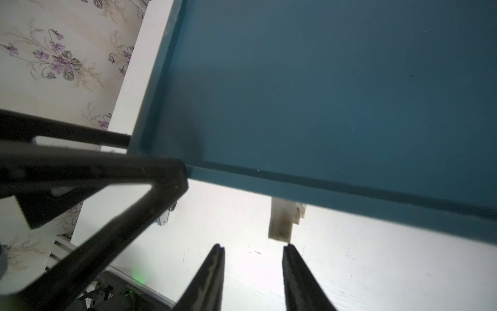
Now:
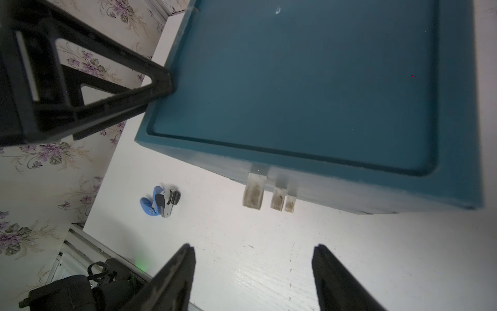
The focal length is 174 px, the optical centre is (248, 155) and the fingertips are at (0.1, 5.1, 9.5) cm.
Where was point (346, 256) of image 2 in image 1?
[359, 258]
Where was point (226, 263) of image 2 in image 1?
[232, 272]
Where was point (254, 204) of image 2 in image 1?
[283, 237]
